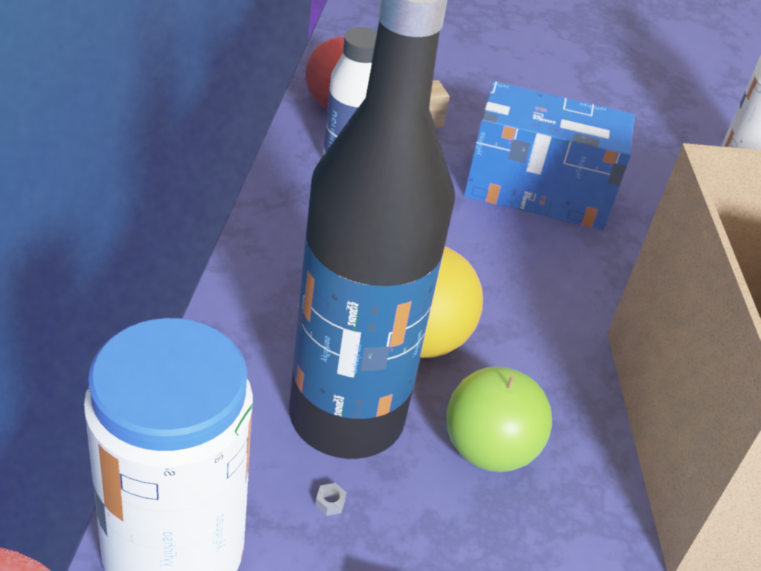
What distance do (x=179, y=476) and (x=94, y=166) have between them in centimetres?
52.3

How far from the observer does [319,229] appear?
53.8cm

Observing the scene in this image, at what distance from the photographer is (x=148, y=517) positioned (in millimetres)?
495

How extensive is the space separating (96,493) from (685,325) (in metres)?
0.345

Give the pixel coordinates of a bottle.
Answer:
(374, 248)

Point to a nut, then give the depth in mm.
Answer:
(331, 492), 622 mm

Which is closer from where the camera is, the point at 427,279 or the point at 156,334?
the point at 156,334

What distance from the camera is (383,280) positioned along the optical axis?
1.773 feet

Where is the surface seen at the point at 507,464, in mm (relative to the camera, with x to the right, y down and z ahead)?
(76, 107, 624)

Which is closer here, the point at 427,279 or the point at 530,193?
the point at 427,279

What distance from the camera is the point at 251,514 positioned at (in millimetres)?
609

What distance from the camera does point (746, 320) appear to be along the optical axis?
536 mm

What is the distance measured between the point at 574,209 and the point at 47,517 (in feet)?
1.924

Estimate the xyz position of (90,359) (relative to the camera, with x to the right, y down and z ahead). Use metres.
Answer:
(-0.290, 0.074, 1.041)

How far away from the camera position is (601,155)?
0.793 metres

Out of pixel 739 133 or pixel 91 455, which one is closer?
pixel 91 455

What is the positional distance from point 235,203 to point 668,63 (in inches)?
19.39

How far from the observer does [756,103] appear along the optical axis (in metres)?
0.823

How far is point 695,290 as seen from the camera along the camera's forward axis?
604 millimetres
